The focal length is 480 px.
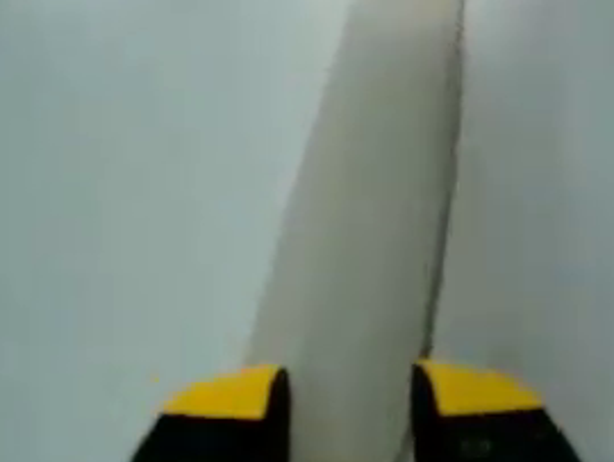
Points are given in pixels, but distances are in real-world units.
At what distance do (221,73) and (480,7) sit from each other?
15.5 cm

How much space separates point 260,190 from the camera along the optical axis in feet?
0.701

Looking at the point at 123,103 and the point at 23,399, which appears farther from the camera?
the point at 123,103

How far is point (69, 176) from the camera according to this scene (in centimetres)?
23.8

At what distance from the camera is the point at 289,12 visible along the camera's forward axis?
26.3 centimetres

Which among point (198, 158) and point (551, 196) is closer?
point (551, 196)

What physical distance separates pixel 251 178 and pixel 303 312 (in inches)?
2.74

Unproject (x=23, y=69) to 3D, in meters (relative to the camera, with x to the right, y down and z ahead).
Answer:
(-0.211, -0.108, 0.290)

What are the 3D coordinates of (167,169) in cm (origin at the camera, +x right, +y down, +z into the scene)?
(-6.9, -2.9, 22.8)

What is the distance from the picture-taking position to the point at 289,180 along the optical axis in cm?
21.3

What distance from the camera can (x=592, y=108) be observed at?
7.93 inches

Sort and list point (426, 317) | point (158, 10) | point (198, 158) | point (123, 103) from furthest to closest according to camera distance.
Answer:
1. point (158, 10)
2. point (123, 103)
3. point (198, 158)
4. point (426, 317)

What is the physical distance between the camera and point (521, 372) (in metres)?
0.162

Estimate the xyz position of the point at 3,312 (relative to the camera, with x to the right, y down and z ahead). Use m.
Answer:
(-0.157, 0.048, 0.209)

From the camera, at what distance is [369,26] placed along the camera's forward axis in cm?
23.9

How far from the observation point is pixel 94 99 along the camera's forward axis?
260 millimetres

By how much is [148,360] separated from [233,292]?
0.047 m

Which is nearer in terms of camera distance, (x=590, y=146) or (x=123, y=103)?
(x=590, y=146)

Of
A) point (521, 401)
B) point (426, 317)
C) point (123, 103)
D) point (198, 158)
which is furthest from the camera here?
point (123, 103)

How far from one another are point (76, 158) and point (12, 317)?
0.309 feet

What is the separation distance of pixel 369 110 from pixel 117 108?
145 millimetres

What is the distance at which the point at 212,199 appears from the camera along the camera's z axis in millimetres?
216

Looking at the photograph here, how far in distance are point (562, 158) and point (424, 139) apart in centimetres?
6.6
